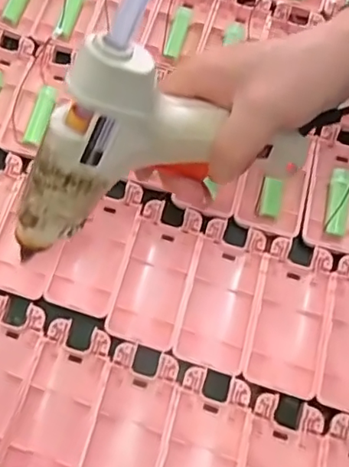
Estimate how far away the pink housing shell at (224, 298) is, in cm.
35.5
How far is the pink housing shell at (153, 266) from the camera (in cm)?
36.1
